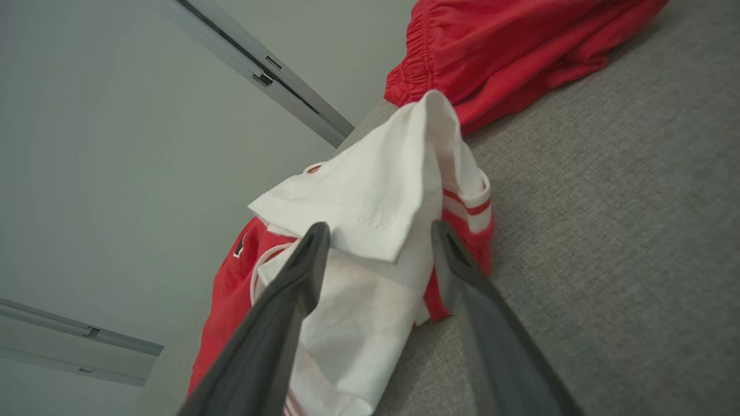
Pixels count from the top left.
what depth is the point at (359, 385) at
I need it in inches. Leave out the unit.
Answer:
4.9
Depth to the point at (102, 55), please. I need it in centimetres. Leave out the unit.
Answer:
47.3
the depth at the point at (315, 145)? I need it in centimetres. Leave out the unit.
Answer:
63.5
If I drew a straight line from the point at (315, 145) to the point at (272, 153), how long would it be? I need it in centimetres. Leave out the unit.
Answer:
9.7
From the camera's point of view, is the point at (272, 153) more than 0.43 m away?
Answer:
yes
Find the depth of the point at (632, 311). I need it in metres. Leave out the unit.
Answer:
0.091
